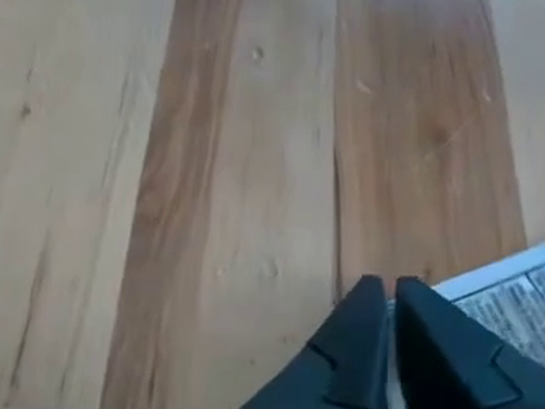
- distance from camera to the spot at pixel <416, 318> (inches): 3.3
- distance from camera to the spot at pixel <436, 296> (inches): 3.5
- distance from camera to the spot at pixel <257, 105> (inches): 4.1
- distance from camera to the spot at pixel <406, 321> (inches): 3.4
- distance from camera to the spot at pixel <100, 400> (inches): 3.4
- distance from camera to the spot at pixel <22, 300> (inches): 3.6
